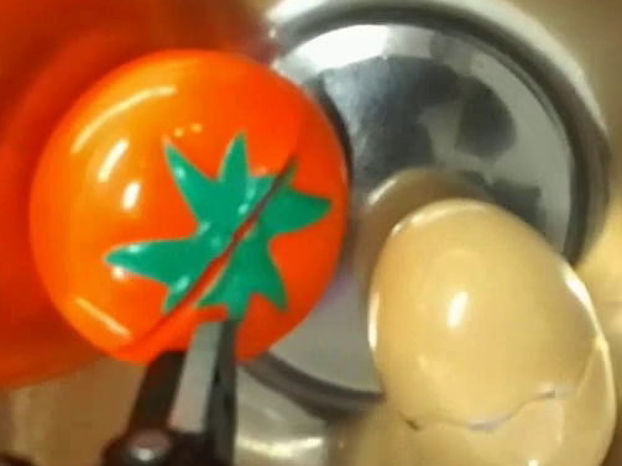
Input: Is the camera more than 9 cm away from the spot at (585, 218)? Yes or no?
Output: Yes
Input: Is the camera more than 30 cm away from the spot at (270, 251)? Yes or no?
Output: No
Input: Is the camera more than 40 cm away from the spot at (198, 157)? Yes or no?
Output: No
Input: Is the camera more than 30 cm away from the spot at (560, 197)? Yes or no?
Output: No
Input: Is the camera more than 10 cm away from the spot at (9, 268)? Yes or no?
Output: Yes
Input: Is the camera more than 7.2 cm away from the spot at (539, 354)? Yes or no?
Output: Yes
